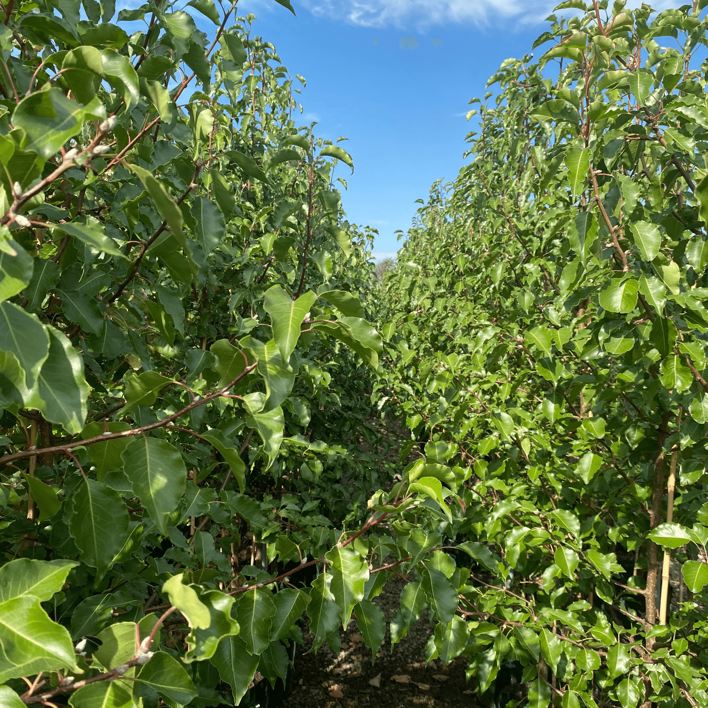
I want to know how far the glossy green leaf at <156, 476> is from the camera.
Around 21.1in.
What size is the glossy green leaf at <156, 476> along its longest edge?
Around 3.3in.
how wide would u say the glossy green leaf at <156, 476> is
Around 1.9in.
